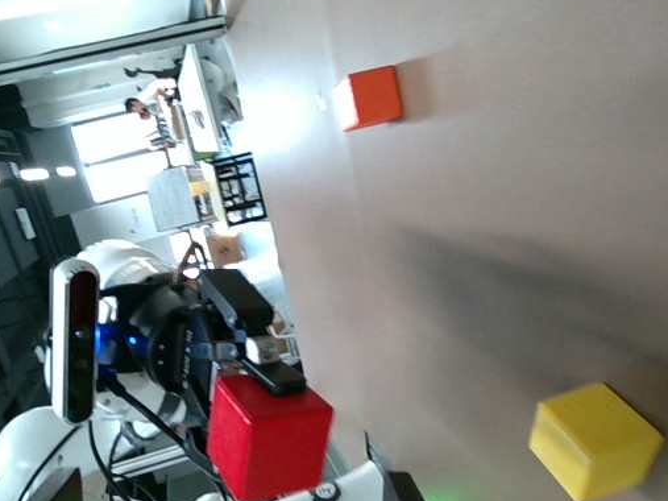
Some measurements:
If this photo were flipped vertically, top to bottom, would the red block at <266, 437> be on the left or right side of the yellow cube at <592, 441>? left
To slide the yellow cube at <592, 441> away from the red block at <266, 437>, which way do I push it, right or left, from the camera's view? right
